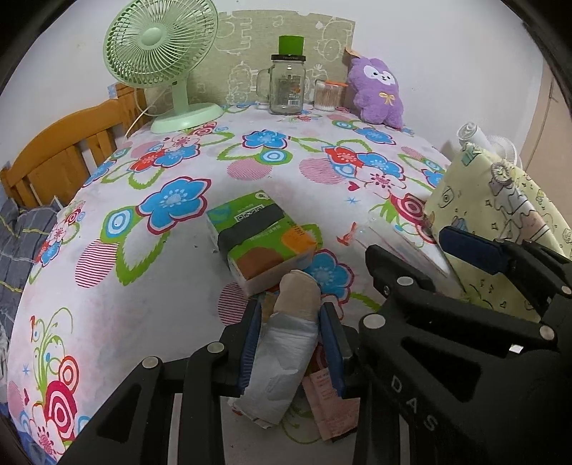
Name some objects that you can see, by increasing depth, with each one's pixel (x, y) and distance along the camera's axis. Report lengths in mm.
1. pink paper packet: [334, 416], 89 mm
2. green tissue pack: [260, 243], 138 mm
3. glass mason jar: [282, 84], 351 mm
4. purple plush toy: [378, 101], 388 mm
5. cotton swab container: [328, 94], 422 mm

